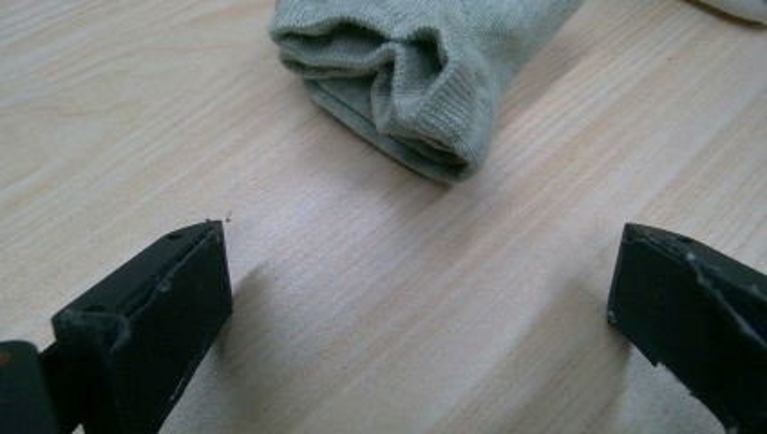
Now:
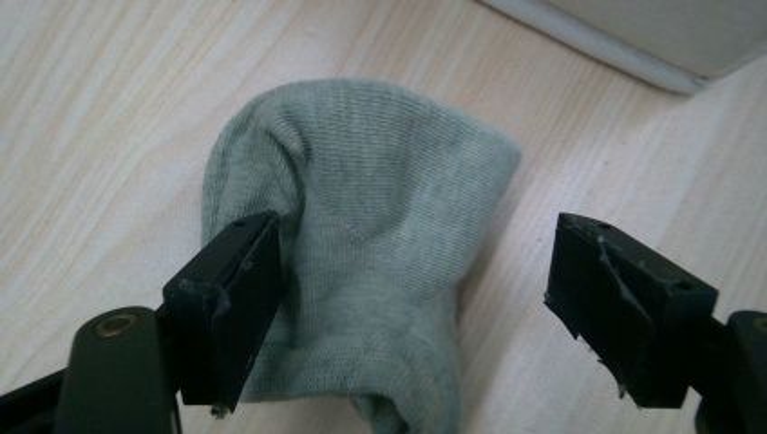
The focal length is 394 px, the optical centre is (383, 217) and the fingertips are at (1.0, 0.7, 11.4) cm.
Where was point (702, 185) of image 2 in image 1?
out of view
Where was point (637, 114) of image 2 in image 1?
[706, 33]
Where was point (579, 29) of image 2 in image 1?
out of view
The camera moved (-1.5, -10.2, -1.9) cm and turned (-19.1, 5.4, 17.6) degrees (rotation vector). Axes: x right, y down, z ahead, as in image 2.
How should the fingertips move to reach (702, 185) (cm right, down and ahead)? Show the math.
In image 1: out of view, so can't triangulate
Estimated depth ≈ 12.9 cm
Right of the camera ≈ 10.6 cm
Down from the camera ≈ -1.1 cm
From the fingertips = (right, down, depth) − fingertips = (10.6, -1.1, 12.9) − (1.0, 0.7, 11.4) = (9.6, -1.8, 1.5) cm
Between the fingers? no
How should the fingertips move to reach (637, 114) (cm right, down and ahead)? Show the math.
In image 1: (706, 33)
Lens distortion: small
Corrected for the turn = (706, 33) rotated by (19.1, -5.4, -17.6) degrees = (627, -257)
Disparity in y = -257 − 114 = -371 px
Pixels from centre = -257 − 217 = -474 px
Depth = (focal length × move down − pixels from centre × move ahead) / disparity = (394 × (-10.2) − (-474) × (-1.9)) / (-371) = (-4018.8 − 900.6) / (-371) = -4919.4 / (-371) = 13.3 cm
Right of the camera = (x − centre x) × depth / focal length = (637 − 383) × 13.3 / 394 = 8.6 cm
Down from the camera = (y − centre y) × depth / focal length = (114 − 217) × 13.3 / 394 = -3.5 cm
From the fingertips = (right, down, depth) − fingertips = (8.6, -3.5, 13.3) − (1.0, 0.7, 11.4) = (7.6, -4.2, 1.9) cm
Between the fingers? no
